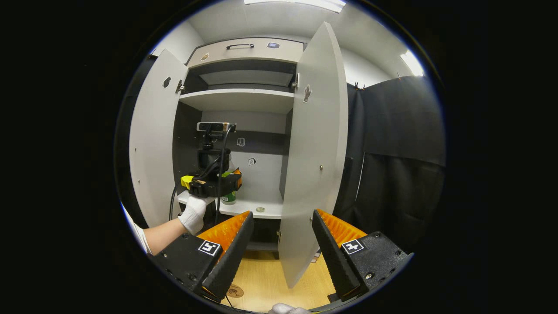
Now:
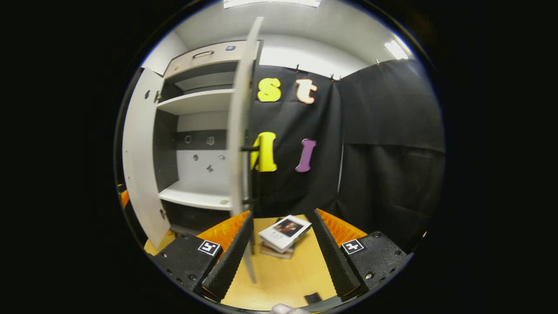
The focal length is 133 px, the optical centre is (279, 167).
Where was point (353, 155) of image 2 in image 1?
[373, 165]
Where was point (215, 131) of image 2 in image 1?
[246, 133]
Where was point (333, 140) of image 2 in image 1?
[355, 149]
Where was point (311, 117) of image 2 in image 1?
hidden
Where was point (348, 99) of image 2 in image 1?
[371, 109]
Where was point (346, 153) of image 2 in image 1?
[366, 162]
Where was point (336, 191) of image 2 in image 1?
[354, 198]
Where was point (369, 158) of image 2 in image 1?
[387, 169]
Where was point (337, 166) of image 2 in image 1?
[356, 174]
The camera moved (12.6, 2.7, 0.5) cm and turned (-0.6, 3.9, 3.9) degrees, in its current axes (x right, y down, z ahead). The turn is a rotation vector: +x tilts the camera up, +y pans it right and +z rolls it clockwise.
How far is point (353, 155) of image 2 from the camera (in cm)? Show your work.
In image 1: (373, 165)
Lens distortion: too large to triangulate
Depth by eye ~ 93.8 cm
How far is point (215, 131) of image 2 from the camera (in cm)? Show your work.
In image 1: (246, 133)
Lens distortion: too large to triangulate
Depth by eye ~ 58.4 cm
